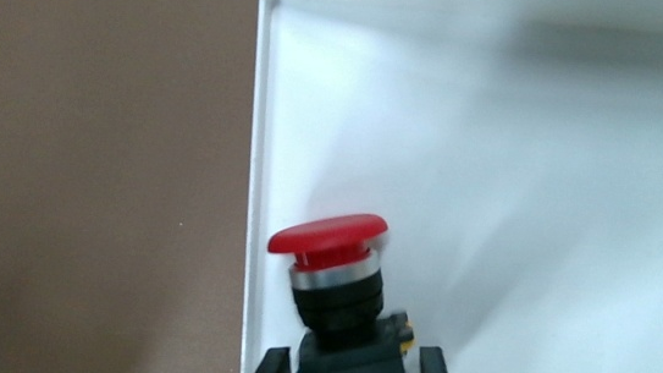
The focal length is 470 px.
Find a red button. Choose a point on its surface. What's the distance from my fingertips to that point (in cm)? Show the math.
Where the fingertips would meet: at (354, 371), depth ≈ 16.4 cm
Red button: at (329, 242), depth ≈ 14.4 cm
Forward = object depth - fingertip depth = 14.4 - 16.4 = -2.0 cm
Right of the fingertips ≈ -0.6 cm
Down from the fingertips ≈ -4.6 cm
Straight-line distance = √(forward² + right² + down²) = √((-2.0)² + (-0.6)² + (-4.6)²) = 5.1 cm
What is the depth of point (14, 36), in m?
0.311
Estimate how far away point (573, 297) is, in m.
0.175
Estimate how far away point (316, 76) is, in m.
0.165
